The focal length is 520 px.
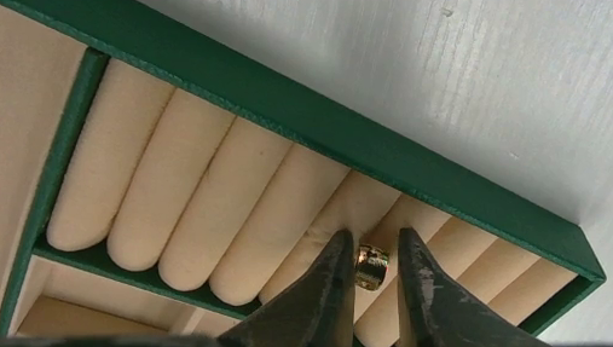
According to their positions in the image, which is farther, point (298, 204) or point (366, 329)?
point (366, 329)

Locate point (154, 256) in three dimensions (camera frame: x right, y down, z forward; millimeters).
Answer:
(-42, 23, 154)

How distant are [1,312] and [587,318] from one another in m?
0.200

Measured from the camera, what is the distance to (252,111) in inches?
4.80

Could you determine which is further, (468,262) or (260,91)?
(468,262)

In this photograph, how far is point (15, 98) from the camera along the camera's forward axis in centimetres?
14.5

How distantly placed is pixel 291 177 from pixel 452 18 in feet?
0.187

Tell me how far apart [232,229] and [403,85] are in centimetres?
6.1

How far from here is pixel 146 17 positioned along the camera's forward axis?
0.128 meters

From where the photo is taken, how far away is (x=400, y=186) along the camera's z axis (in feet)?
0.430

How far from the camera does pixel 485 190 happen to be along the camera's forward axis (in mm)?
150

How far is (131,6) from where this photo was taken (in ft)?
0.423

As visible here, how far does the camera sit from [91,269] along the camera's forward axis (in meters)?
0.152

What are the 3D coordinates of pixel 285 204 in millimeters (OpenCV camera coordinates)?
(-5, 8, 140)

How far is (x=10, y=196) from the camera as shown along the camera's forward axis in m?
0.165

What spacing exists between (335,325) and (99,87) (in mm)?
78

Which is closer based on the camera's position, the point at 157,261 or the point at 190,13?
the point at 190,13

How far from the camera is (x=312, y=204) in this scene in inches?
5.53

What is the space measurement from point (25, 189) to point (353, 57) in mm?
102

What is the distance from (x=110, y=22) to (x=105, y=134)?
26mm

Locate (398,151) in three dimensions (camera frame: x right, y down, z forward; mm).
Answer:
(25, -6, 141)
